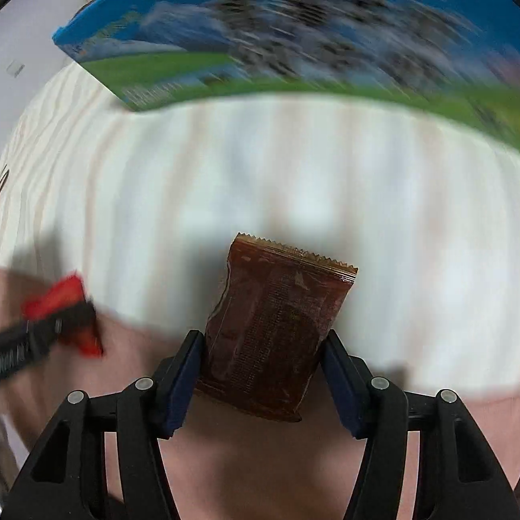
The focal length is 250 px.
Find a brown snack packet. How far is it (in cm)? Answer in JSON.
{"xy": [278, 320], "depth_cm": 9.5}
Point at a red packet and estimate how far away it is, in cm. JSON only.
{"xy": [66, 292], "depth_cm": 12.9}
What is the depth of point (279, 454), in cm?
10.8
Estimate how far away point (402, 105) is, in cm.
9.7
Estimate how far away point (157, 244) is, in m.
0.123
